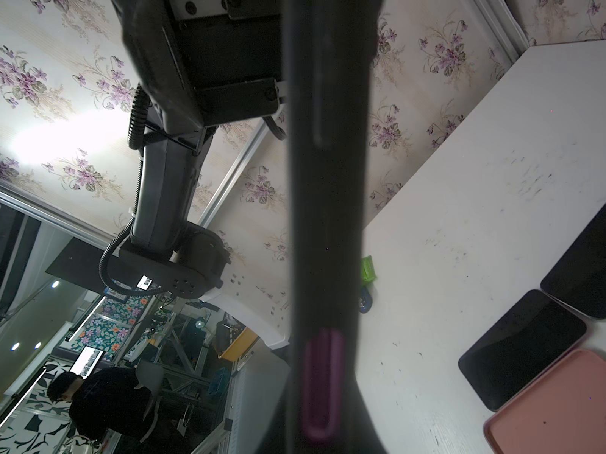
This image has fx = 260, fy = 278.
Checking: how far is the pink case from my camera right now? Use a full sentence. Answer: Measured from the camera, the pink case is 0.266 m away.
What's the span of the phone at pixel [538, 330] along its longest direction? Use a full sentence. Answer: A ruler laid along the phone at pixel [538, 330] would read about 0.144 m.
